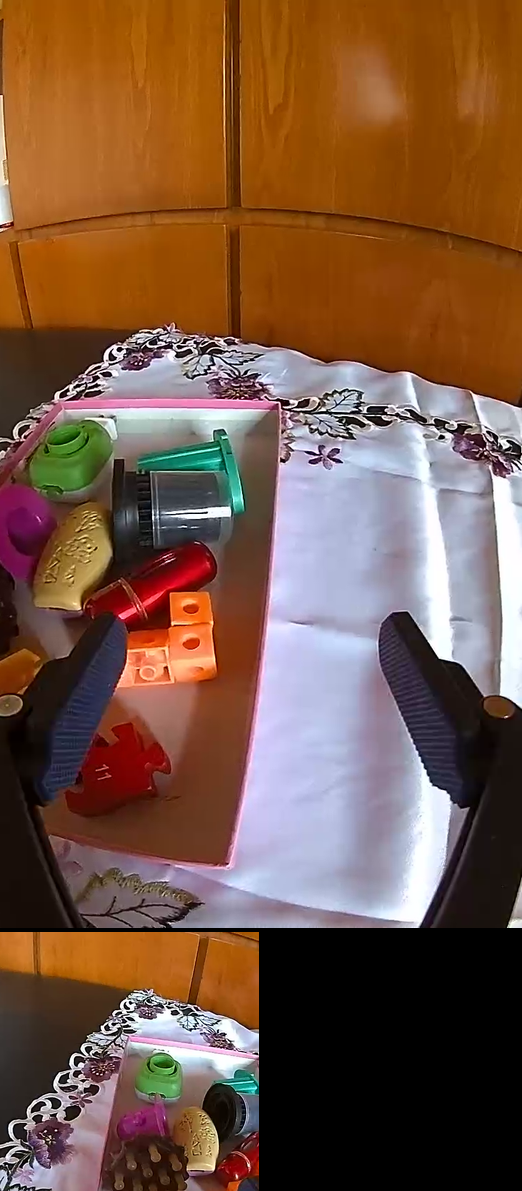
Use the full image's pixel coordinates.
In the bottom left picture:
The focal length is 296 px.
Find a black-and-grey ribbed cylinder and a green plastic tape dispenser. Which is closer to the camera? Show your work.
Black-and-grey ribbed cylinder: pixel (241, 1112), depth ~ 25.5 cm
Green plastic tape dispenser: pixel (159, 1077), depth ~ 30.3 cm
Comparison: 25.5 < 30.3
Closer to the camera: black-and-grey ribbed cylinder
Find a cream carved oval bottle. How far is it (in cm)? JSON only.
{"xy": [196, 1141], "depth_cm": 25.0}
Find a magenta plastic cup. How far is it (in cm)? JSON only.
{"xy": [142, 1122], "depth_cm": 25.8}
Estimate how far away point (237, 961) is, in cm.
49.6
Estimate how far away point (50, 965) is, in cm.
66.1
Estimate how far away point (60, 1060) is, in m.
0.38
